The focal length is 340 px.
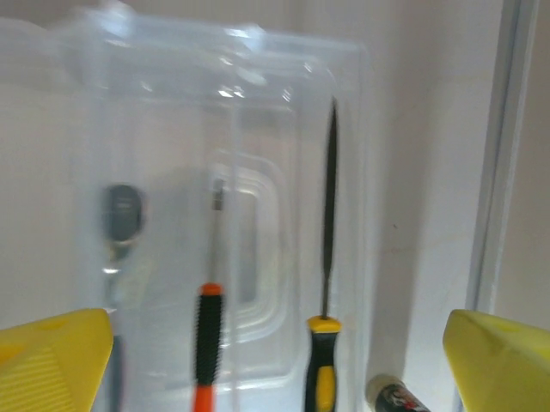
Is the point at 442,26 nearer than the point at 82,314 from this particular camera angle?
No

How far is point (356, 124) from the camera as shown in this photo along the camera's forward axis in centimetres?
29.9

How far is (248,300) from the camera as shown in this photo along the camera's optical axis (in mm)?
280

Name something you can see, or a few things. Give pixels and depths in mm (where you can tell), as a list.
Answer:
- screwdriver (209, 326): 156 mm
- clear plastic case (258, 60)
- needle file (329, 215)

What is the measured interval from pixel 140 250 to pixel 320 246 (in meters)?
0.147

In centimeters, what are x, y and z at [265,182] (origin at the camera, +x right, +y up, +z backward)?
(-0.6, 1.9, -27.8)

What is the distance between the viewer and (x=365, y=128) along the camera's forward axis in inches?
11.85

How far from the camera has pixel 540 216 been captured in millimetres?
361

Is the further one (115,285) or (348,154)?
(348,154)

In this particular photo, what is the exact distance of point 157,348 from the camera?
0.266m

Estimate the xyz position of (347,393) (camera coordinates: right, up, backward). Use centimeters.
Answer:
(6.8, -17.1, -30.6)

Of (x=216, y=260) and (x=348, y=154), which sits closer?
(x=216, y=260)

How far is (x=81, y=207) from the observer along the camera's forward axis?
24.7cm

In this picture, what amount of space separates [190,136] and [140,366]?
18.5 cm

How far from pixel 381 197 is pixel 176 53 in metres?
0.211

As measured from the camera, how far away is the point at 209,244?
0.271 metres

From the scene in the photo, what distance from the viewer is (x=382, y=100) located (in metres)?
0.304

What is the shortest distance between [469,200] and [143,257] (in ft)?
1.002
